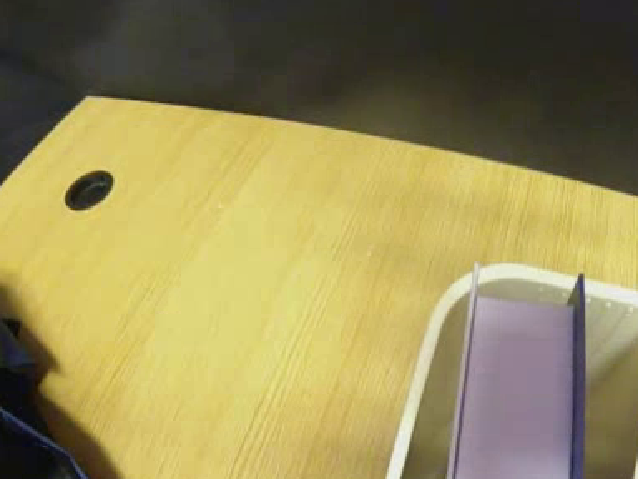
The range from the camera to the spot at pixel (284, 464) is 0.353 metres.
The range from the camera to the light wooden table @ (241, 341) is 0.423 metres.
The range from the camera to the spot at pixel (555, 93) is 0.359 metres.
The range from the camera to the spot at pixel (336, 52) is 0.425 metres.
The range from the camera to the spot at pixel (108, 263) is 0.497 metres.
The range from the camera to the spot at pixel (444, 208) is 0.459 metres.
